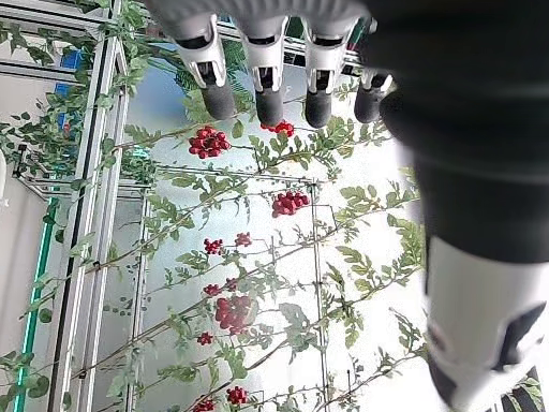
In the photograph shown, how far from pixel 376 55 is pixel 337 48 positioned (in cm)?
8.2

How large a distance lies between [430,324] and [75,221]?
30.09 inches

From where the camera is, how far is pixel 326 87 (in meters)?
0.170

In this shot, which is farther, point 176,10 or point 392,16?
point 176,10

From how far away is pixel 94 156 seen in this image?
75.6 centimetres

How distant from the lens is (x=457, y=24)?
0.049m

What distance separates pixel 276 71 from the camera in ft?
0.561

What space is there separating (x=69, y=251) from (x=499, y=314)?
2.533 ft

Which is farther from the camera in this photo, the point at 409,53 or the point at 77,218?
the point at 77,218

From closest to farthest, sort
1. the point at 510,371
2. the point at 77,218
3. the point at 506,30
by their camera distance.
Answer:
the point at 506,30, the point at 510,371, the point at 77,218

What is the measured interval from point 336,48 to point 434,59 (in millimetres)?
93

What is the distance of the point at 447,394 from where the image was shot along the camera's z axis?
0.082m

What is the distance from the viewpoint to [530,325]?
0.063 m

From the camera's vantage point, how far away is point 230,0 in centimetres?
7.9

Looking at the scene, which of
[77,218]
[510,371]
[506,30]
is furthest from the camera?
[77,218]

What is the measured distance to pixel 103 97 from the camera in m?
0.784

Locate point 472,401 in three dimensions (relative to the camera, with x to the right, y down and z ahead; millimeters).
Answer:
(50, 50, 79)

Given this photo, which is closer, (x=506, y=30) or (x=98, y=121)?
(x=506, y=30)

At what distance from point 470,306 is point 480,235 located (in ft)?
0.058

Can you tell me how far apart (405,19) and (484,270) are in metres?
0.048

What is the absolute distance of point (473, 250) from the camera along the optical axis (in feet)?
0.202

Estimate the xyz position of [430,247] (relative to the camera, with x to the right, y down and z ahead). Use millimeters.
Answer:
(35, 9, 72)

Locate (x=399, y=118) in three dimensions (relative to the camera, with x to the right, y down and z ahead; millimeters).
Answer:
(24, -17, 64)
